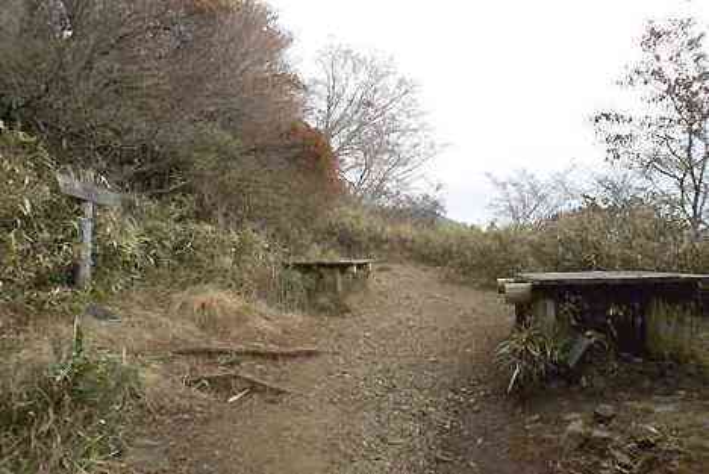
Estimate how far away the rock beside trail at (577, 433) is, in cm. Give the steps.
Edges: (577, 416), (577, 450)
Physical size ≈ 18.8 cm
Size in the image = 450 - 416 = 34 px
Focal length ≈ 500 px
Distance = focal length * physical size / size in the image = 500 * 18.8 / 34 = 276.5 cm
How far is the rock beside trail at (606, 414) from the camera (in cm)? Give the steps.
Edges: (592, 413), (617, 413)
Physical size ≈ 14.3 cm
Size in the image = 617 - 592 = 25 px
Distance = focal length * physical size / size in the image = 500 * 14.3 / 25 = 286.0 cm
